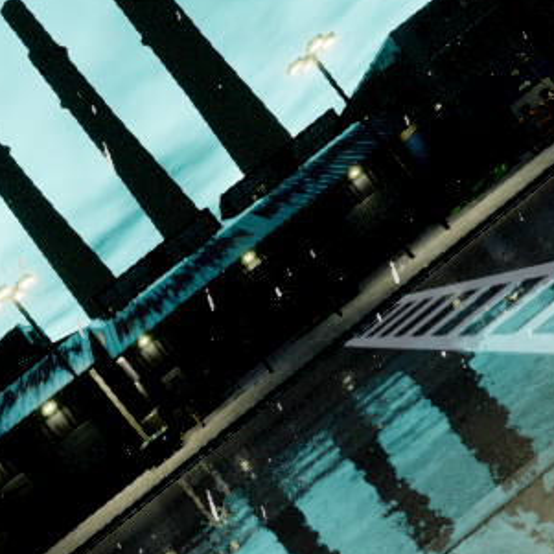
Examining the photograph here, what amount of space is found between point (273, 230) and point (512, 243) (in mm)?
19804

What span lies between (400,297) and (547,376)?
13.4m

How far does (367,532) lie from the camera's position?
724cm

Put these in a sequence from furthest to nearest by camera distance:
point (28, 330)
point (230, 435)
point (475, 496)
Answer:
1. point (28, 330)
2. point (230, 435)
3. point (475, 496)

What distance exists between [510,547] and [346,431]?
684 cm

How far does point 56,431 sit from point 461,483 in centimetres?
3059

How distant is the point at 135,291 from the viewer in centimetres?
4311

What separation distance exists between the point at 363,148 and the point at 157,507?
1065 inches

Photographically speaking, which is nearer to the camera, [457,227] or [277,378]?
[277,378]

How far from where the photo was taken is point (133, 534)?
16452mm

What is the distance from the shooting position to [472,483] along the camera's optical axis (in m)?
6.71

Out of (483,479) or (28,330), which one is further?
(28,330)

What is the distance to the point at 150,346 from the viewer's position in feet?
130

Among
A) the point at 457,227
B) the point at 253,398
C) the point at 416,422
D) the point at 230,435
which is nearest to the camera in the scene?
the point at 416,422

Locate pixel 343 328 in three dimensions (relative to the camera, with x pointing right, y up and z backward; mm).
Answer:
(2412, -2057, -22496)

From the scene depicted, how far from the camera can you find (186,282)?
37.0 metres

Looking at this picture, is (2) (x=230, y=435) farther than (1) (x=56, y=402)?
No

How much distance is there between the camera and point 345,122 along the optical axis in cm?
4874

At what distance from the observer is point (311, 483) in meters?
10.2

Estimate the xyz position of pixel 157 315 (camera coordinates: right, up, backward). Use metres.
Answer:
(-7.35, -2.46, -35.10)

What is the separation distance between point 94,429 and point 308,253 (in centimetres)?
1870

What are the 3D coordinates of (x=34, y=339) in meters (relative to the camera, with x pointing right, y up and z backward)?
(-15.19, -3.97, -35.18)

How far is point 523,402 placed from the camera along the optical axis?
25.4 feet
